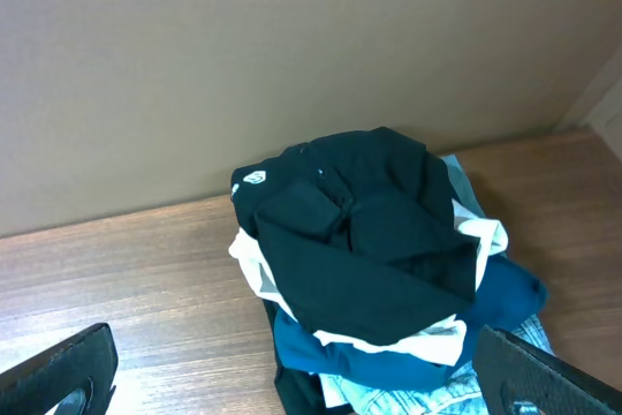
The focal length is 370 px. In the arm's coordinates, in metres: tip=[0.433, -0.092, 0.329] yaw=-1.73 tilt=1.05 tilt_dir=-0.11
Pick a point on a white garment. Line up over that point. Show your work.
White garment: pixel (433, 345)
Going straight down, the gripper lands: below the picture
Gap right in the picture ≈ 0.085 m
Gap up in the picture ≈ 0.056 m
Picture right, in the arm's axes = (cos(yaw), sin(yaw)) = (cos(-1.73), sin(-1.73)) = (-0.159, -0.987)
Picture up, in the arm's axes = (-sin(yaw), cos(yaw)) = (0.987, -0.159)
Move = gap right * picture right + gap up * picture up = 0.085 * (-0.159, -0.987) + 0.056 * (0.987, -0.159) = (0.042, -0.093) m
Goal = tip + move = (0.433, -0.092) + (0.042, -0.093) = (0.475, -0.185) m
Distance to move = sqrt(0.042^2 + (-0.093)^2) = 0.102 m
Lined up before the move (within 0.02 m)? 0.102 >= 0.02, so no
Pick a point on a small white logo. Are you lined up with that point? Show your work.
Small white logo: pixel (256, 178)
Going straight down, the gripper lands: below the picture
Gap right in the picture ≈ -0.064 m
Gap up in the picture ≈ 0.211 m
Picture right, in the arm's axes = (cos(yaw), sin(yaw)) = (cos(-1.73), sin(-1.73)) = (-0.159, -0.987)
Picture up, in the arm's axes = (-sin(yaw), cos(yaw)) = (0.987, -0.159)
Move = gap right * picture right + gap up * picture up = -0.064 * (-0.159, -0.987) + 0.211 * (0.987, -0.159) = (0.218, 0.030) m
Goal = tip + move = (0.433, -0.092) + (0.218, 0.030) = (0.651, -0.062) m
Distance to move = sqrt(0.218^2 + 0.030^2) = 0.220 m
Lined up (within 0.02 m)? 0.220 >= 0.02, so no
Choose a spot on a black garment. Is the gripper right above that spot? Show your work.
Black garment: pixel (346, 213)
Going straight down, the gripper lands: below the picture
Gap right in the picture ≈ 0.022 m
Gap up in the picture ≈ 0.162 m
Picture right, in the arm's axes = (cos(yaw), sin(yaw)) = (cos(-1.73), sin(-1.73)) = (-0.159, -0.987)
Picture up, in the arm's axes = (-sin(yaw), cos(yaw)) = (0.987, -0.159)
Move = gap right * picture right + gap up * picture up = 0.022 * (-0.159, -0.987) + 0.162 * (0.987, -0.159) = (0.156, -0.047) m
Goal = tip + move = (0.433, -0.092) + (0.156, -0.047) = (0.589, -0.139) m
Distance to move = sqrt(0.156^2 + (-0.047)^2) = 0.163 m
Lined up (within 0.02 m)? 0.163 >= 0.02, so no
